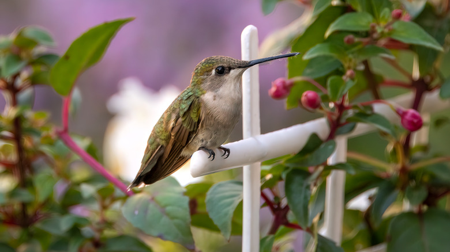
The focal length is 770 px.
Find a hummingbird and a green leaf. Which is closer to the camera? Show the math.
Hummingbird: pixel (197, 118), depth: about 29.8 cm
Green leaf: pixel (306, 45), depth: about 35.9 cm
Depths: 29.8 < 35.9
Closer: hummingbird
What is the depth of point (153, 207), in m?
0.333
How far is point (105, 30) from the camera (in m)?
0.353
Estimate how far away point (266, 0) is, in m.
0.384
